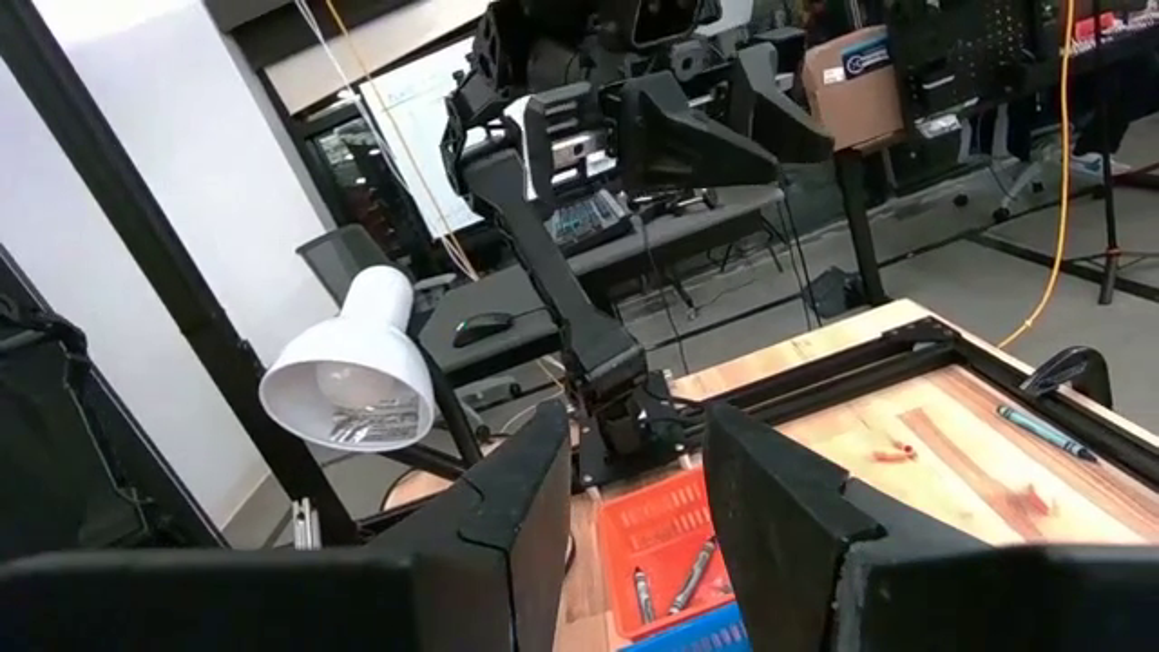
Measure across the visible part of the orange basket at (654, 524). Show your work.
True size ~ 8.6 cm
Edges: (604, 569), (704, 545)
Size in the image = sqrt((704 - 604)**2 + (569 - 545)**2) = 103 px
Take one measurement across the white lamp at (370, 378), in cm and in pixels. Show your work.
True size ~ 12.5 cm
Edges: (317, 326), (425, 433)
Size in the image = sqrt((425 - 317)**2 + (433 - 326)**2) = 152 px
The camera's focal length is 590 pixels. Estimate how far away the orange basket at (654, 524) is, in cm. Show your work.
Distance from the camera = focal length * true size / size in the image = 590 * 8.6 / 103 = 49.3 cm
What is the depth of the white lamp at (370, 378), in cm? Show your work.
Distance from the camera = focal length * true size / size in the image = 590 * 12.5 / 152 = 48.5 cm
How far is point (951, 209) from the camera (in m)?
3.242
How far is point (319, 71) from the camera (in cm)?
319.5
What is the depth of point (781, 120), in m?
0.294
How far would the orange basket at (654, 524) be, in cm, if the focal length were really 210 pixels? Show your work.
Distance from the camera = focal length * true size / size in the image = 210 * 8.6 / 103 = 17.5 cm
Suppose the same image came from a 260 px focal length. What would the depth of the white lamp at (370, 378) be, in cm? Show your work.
Distance from the camera = focal length * true size / size in the image = 260 * 12.5 / 152 = 21.4 cm
